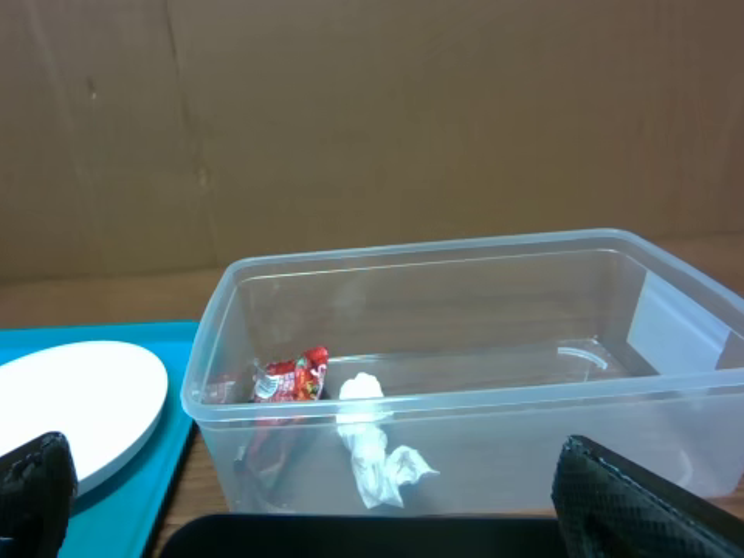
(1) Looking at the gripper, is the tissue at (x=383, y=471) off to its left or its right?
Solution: right
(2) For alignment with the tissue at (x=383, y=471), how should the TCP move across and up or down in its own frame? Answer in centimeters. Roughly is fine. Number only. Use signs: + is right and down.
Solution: 4, 14
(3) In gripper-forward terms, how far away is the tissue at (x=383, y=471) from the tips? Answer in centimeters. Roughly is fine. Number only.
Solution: 14
